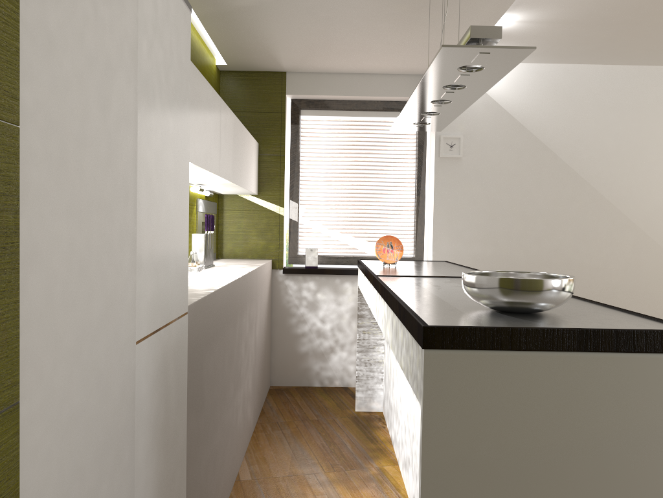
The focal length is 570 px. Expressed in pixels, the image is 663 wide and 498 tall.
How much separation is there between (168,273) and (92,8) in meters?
0.79

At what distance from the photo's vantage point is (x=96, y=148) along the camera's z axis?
1.14 meters

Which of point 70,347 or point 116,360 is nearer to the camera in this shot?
point 70,347

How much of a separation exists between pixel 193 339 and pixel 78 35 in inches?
48.2

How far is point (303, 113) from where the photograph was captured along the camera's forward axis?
503cm

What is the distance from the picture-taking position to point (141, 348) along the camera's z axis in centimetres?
146

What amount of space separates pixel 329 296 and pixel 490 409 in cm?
359

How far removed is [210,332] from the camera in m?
2.35

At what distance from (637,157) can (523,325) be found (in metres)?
4.07

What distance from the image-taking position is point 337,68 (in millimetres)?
4696

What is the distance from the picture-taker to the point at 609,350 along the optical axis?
52.6 inches

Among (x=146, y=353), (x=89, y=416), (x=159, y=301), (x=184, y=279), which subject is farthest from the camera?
(x=184, y=279)

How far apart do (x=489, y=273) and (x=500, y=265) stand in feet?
10.3

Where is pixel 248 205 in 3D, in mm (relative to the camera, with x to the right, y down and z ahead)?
(-707, -371, 4876)

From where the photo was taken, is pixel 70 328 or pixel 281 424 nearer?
pixel 70 328

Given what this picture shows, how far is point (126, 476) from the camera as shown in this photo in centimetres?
136

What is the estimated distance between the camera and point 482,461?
4.41 ft

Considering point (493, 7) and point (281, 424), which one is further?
point (281, 424)

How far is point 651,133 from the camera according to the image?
4.76 m

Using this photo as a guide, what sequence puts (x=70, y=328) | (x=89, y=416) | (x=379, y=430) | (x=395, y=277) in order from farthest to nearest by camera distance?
(x=379, y=430), (x=395, y=277), (x=89, y=416), (x=70, y=328)

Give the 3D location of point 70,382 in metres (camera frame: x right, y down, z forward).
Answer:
(-0.48, 0.24, 1.05)

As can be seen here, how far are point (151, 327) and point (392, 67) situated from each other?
3.66 meters

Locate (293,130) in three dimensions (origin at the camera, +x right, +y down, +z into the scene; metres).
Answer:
(-0.33, -1.03, 5.01)
